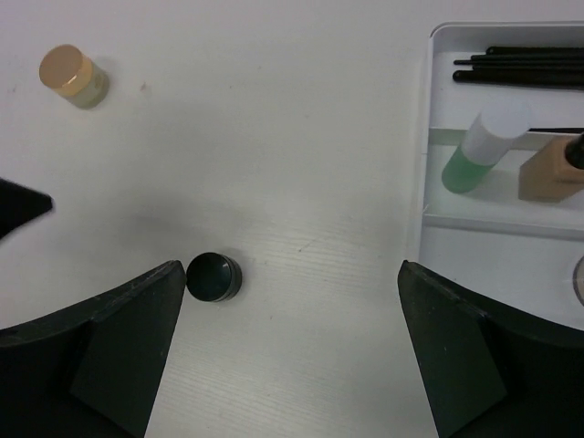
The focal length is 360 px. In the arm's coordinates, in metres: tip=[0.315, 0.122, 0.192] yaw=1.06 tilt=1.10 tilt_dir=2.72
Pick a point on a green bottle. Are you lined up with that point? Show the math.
Green bottle: pixel (474, 155)
Spot straight below the gripper: (328, 288)
Offset right in the image ≈ 0.113 m
Offset up in the image ≈ 0.087 m
Image right, in the arm's axes = (cos(yaw), sin(yaw)) = (cos(1.06), sin(1.06)) = (0.489, 0.872)
Image up, in the arm's axes = (-sin(yaw), cos(yaw)) = (-0.872, 0.489)
Move = offset right × image right + offset up × image up = 0.113 × (0.489, 0.872) + 0.087 × (-0.872, 0.489) = (-0.021, 0.141) m
Goal = tip + move = (0.315, 0.122) + (-0.021, 0.141) = (0.294, 0.263) m
Distance to move = √((-0.021)² + 0.141²) = 0.143 m
Lined up (within 0.02 m)? 0.143 ≥ 0.02, so no
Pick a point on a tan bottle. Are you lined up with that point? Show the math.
Tan bottle: pixel (547, 173)
Spot straight below the gripper: (328, 288)
Offset right in the image ≈ 0.172 m
Offset up in the image ≈ 0.079 m
Image right, in the arm's axes = (cos(yaw), sin(yaw)) = (cos(1.06), sin(1.06)) = (0.489, 0.872)
Image up, in the arm's axes = (-sin(yaw), cos(yaw)) = (-0.872, 0.489)
Move = offset right × image right + offset up × image up = 0.172 × (0.489, 0.872) + 0.079 × (-0.872, 0.489) = (0.015, 0.189) m
Goal = tip + move = (0.315, 0.122) + (0.015, 0.189) = (0.330, 0.311) m
Distance to move = √(0.015² + 0.189²) = 0.190 m
Lined up (within 0.02 m)? 0.190 ≥ 0.02, so no
